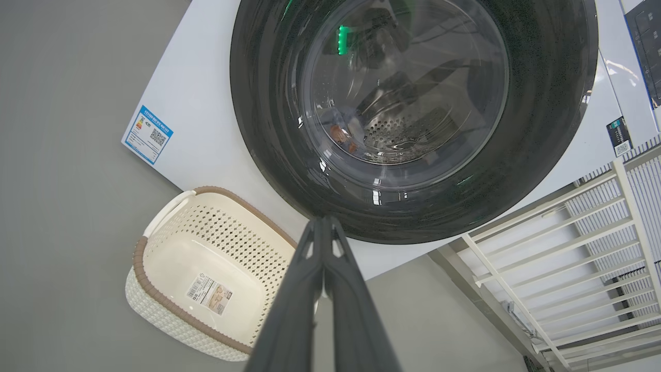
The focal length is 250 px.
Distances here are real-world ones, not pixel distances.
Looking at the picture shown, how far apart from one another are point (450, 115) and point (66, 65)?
2.490ft

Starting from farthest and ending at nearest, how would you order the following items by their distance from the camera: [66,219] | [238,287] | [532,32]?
1. [238,287]
2. [66,219]
3. [532,32]

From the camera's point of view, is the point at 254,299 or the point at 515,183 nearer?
the point at 515,183

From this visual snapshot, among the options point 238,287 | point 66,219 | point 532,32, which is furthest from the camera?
point 238,287

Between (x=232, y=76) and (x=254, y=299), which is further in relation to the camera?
(x=254, y=299)

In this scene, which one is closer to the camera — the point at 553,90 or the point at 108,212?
the point at 553,90

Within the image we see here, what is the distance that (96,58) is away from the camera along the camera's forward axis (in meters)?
0.570

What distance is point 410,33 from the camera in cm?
33.5

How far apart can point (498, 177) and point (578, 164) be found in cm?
13.1

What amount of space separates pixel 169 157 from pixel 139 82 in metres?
0.275

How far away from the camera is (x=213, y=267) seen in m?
0.507

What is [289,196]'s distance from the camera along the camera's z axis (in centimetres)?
43.5

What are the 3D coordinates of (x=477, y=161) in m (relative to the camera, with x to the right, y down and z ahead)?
(0.221, -0.027, 0.367)

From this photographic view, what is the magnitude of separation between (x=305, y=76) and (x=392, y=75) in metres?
0.129

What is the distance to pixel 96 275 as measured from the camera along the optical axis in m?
0.368

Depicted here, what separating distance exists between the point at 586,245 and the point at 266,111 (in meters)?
1.663

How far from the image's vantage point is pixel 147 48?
0.680 meters

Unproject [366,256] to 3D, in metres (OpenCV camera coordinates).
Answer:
(0.084, 0.166, 0.545)

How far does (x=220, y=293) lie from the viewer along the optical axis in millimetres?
489

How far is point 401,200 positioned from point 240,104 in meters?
0.295

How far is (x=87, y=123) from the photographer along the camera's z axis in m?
0.478

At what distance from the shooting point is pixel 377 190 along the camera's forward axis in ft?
1.430

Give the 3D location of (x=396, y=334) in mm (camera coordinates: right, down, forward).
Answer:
(219, 495, 799)
